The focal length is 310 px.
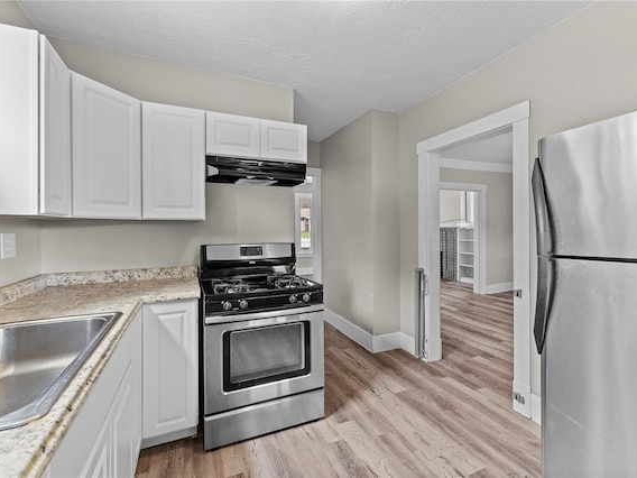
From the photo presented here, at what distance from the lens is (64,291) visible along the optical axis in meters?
1.96

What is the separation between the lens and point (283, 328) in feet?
6.64

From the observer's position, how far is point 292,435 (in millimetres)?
2003

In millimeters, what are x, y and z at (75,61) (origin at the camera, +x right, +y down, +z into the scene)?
(-1692, -1240, 2175)

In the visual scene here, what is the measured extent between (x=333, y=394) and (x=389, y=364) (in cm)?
78

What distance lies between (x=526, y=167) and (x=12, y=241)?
125 inches

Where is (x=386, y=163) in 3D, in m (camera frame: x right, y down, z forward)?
(0.74, -0.82, 3.36)

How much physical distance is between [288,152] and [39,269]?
189 cm

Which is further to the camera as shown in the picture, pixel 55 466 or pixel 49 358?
pixel 49 358

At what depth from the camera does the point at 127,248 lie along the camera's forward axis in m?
2.32

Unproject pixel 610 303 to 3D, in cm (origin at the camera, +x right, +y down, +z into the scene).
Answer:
(108, 24, 115)

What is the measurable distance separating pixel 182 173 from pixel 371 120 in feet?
6.78

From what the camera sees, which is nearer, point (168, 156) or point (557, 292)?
point (557, 292)

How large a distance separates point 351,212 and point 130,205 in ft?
7.77

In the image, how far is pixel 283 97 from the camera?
2.81 m

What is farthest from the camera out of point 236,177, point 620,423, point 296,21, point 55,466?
point 236,177

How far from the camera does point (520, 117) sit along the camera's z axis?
85.1 inches

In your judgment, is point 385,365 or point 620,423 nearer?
point 620,423

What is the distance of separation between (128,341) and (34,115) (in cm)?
105

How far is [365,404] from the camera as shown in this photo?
235 cm

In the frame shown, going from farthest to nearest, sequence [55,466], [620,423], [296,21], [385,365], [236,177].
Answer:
[385,365] > [236,177] > [296,21] > [620,423] > [55,466]

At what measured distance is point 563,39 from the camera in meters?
1.92

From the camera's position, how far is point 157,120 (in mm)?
2078
